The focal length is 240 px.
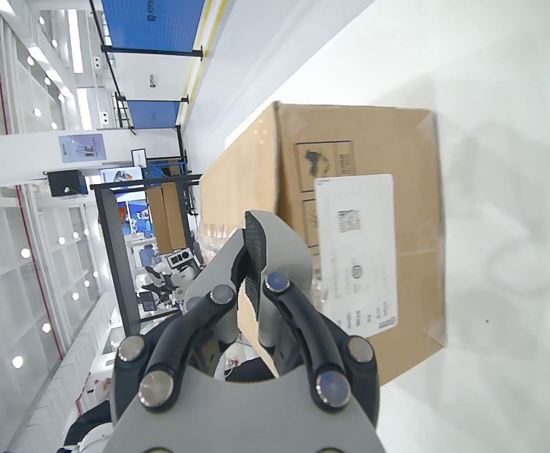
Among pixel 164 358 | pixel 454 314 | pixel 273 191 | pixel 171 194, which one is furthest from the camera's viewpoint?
pixel 171 194

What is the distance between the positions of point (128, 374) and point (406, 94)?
0.286 metres

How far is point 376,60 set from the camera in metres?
0.246

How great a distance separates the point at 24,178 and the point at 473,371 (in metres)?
4.639

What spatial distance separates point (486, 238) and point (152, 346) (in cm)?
24.9

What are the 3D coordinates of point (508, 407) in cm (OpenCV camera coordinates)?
(20.5, 15.9, 20.6)

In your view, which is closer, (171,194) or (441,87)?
(441,87)

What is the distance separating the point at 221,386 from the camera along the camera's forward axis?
0.063 m

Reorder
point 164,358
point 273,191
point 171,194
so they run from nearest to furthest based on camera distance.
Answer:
point 164,358
point 273,191
point 171,194

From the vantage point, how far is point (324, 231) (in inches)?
7.06

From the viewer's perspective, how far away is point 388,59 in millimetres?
234

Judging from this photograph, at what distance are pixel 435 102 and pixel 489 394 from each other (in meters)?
0.269

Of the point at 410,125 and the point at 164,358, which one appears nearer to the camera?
the point at 164,358

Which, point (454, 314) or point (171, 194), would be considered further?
point (171, 194)

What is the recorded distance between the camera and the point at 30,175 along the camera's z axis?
2.979m

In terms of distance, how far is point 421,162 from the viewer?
213 mm

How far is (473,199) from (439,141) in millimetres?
57

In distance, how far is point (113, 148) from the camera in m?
3.292

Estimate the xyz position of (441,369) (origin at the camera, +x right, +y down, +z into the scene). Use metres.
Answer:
(0.178, 0.154, 0.265)

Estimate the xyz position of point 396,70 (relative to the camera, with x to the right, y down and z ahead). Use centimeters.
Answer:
(12.0, -15.2, 23.1)

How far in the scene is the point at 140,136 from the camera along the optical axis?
3425mm

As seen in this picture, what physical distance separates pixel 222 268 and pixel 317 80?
0.337 m

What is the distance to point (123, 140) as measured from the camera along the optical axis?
3329 millimetres
